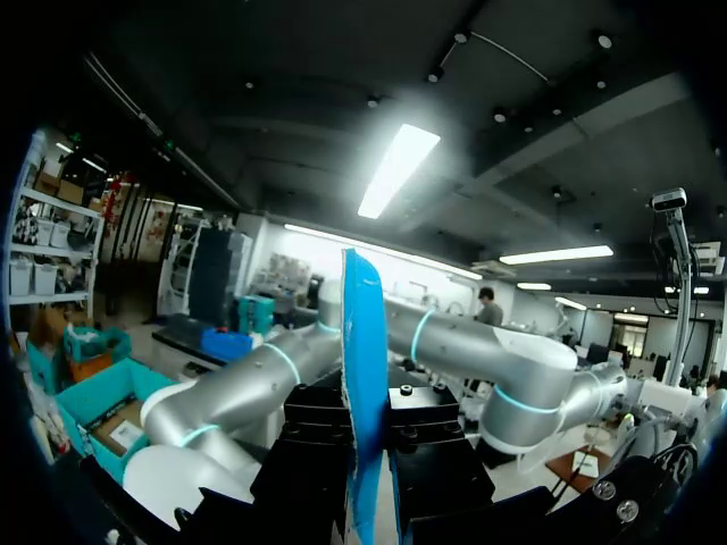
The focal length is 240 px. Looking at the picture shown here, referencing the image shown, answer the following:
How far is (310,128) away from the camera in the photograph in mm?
2320

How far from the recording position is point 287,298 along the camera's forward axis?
4.205 m

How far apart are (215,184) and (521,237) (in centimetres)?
564.7

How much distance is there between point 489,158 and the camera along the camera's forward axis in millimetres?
2015

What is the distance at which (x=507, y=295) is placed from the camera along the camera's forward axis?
5220 mm

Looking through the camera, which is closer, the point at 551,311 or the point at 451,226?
the point at 451,226

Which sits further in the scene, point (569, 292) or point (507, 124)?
point (569, 292)

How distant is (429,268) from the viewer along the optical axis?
5.107 metres

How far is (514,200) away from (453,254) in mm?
2554

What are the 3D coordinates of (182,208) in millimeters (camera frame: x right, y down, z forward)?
(-3733, -1404, 3534)

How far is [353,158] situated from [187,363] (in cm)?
307.8

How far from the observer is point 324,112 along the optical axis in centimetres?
221.7

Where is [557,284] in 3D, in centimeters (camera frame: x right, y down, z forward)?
(480.3, 14.0, 481.5)

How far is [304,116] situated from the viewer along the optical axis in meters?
2.225

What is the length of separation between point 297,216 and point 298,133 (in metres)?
2.407

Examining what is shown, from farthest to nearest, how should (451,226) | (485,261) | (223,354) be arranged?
(485,261) → (451,226) → (223,354)

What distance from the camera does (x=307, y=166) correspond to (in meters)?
3.506

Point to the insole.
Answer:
(366, 387)
